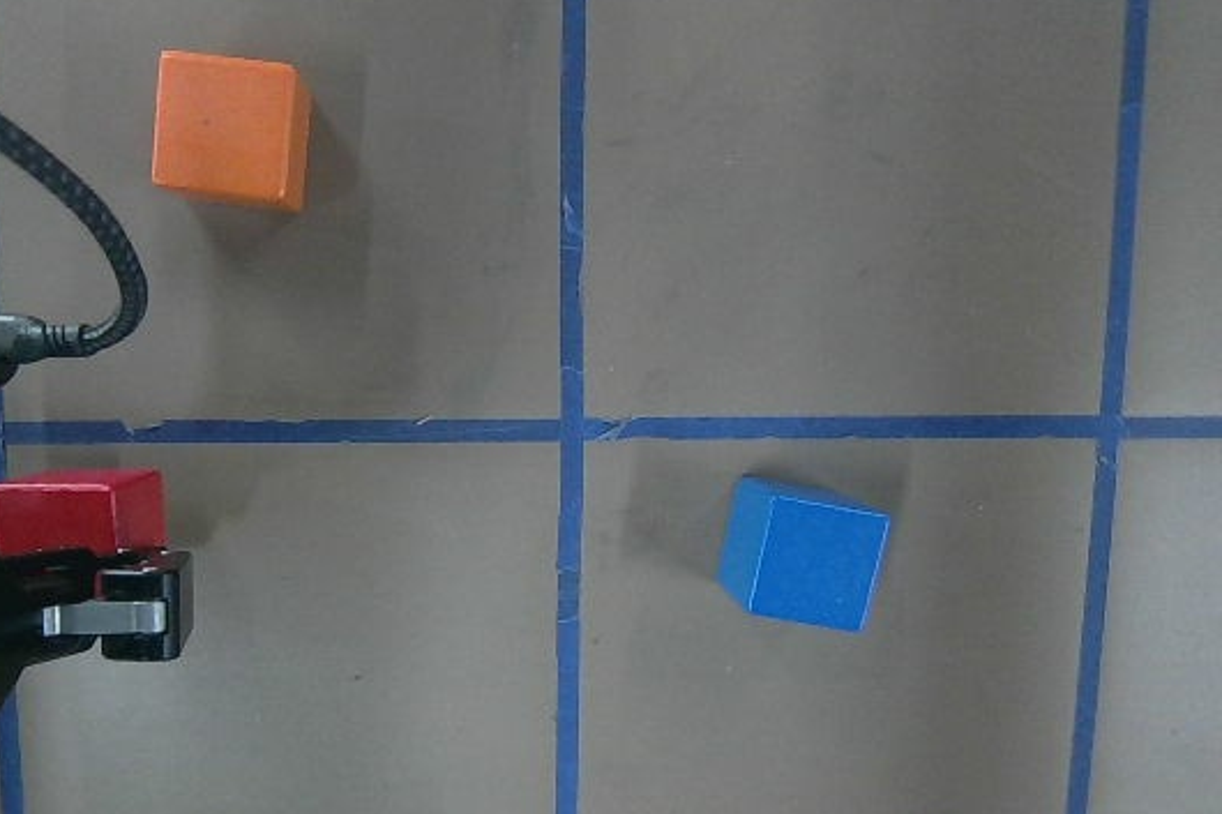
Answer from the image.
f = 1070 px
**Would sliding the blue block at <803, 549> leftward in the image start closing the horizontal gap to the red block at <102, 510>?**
yes

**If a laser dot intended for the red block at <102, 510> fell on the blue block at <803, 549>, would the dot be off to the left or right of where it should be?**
right

